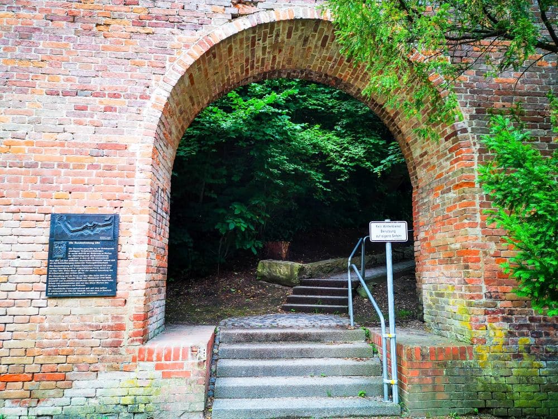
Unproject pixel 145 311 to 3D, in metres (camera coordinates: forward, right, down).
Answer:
(3.96, -1.48, 1.13)

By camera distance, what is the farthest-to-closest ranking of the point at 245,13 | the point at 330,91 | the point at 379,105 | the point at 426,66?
the point at 330,91
the point at 379,105
the point at 245,13
the point at 426,66

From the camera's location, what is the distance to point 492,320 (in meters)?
4.25

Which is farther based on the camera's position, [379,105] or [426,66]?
[379,105]

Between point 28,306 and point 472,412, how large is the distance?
16.6 ft

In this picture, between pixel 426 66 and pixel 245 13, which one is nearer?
pixel 426 66

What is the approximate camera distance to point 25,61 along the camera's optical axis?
403 centimetres

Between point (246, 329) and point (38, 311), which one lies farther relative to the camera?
point (246, 329)

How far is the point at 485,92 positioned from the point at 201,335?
15.9 ft

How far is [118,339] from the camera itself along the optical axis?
3.83 metres

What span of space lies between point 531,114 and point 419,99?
79.5 inches

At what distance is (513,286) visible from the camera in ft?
14.1

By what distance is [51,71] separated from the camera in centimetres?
406

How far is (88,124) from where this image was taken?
4055 mm

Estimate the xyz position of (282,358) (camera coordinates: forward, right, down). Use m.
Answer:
(4.82, 0.04, 2.02)

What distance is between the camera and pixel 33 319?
3.75 m

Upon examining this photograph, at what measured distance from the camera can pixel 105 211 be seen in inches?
156

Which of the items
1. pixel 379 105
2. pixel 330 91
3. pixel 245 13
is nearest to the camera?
pixel 245 13

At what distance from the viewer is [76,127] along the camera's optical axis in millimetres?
4035

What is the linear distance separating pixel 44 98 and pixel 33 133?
42 cm

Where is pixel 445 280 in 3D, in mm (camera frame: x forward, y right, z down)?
(4805, 2240, 953)

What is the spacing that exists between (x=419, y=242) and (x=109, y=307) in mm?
4373

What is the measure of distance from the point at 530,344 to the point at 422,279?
152cm
